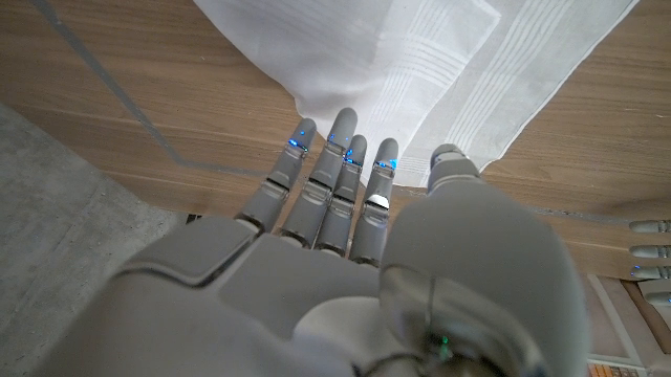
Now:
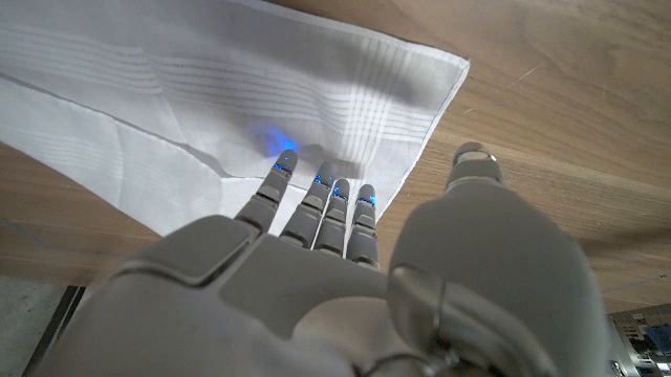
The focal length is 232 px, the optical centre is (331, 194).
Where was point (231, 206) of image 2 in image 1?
[374, 53]
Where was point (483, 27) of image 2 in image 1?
out of view
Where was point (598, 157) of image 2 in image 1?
out of view
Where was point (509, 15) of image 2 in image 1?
out of view
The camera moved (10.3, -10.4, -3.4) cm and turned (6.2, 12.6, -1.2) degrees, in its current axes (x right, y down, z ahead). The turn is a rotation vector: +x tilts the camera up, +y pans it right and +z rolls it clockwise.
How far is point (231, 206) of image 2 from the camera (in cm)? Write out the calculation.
Match in image 1: (374, 53)
Lens distortion: small, but non-square pixels can throw off triangulation
Depth ≈ 25.2 cm
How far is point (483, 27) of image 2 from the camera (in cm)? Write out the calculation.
Match in image 1: out of view, so can't triangulate
Depth ≈ 13.0 cm
